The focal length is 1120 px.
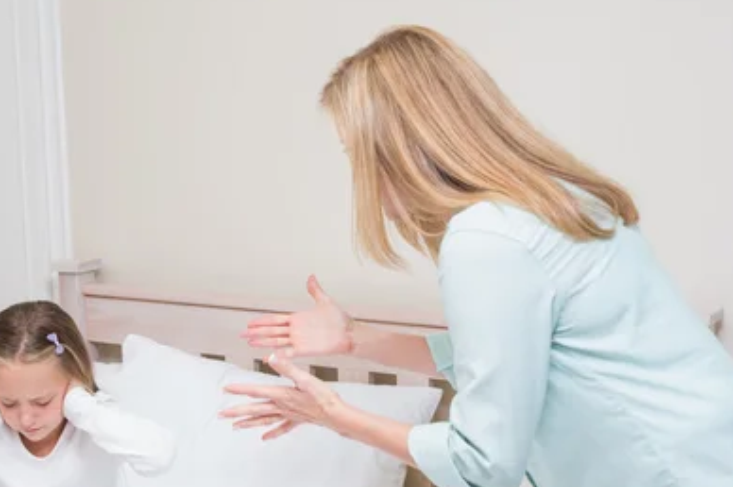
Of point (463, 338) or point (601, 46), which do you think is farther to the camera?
point (601, 46)

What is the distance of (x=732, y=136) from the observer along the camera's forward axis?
2.03 meters

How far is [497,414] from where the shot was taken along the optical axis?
1256 mm

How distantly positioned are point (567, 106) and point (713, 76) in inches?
10.2

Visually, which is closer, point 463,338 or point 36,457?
point 463,338

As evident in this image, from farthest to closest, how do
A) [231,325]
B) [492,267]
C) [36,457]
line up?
[231,325] > [36,457] > [492,267]

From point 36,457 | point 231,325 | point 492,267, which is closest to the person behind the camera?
point 492,267

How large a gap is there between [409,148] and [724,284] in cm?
97

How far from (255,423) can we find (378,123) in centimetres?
46

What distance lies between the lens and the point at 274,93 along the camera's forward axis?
7.81ft

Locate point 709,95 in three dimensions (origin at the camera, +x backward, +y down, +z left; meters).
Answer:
(-2.04, -0.26, -0.60)

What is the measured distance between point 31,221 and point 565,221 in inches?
65.8

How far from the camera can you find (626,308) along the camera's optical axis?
51.5 inches

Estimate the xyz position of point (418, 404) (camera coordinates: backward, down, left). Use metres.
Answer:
(-2.16, 0.31, -0.10)

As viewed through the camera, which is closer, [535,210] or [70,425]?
[535,210]

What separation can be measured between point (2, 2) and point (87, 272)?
2.15ft

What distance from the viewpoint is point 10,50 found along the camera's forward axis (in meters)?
2.58

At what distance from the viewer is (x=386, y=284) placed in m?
2.33

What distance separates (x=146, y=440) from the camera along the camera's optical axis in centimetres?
188

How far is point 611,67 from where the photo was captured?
6.89 ft

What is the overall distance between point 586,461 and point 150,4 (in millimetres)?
1567

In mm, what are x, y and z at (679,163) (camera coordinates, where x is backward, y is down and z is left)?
(-2075, -144, -563)

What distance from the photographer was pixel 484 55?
2.19 m
